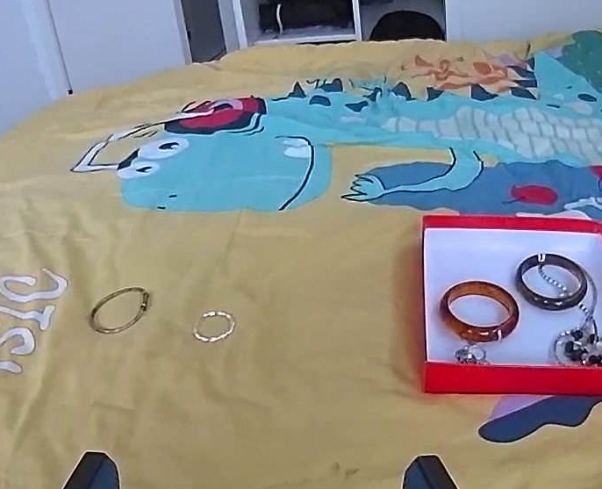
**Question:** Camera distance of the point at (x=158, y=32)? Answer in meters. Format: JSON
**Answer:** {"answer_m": 2.013}

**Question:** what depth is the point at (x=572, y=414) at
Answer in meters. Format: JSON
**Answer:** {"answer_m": 0.375}

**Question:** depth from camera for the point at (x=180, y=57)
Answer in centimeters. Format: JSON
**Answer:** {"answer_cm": 203.1}

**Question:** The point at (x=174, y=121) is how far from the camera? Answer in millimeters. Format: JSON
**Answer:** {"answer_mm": 1030}

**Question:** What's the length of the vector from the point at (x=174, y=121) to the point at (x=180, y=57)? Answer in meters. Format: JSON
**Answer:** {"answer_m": 1.143}

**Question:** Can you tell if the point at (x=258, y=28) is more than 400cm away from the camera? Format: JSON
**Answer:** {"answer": false}

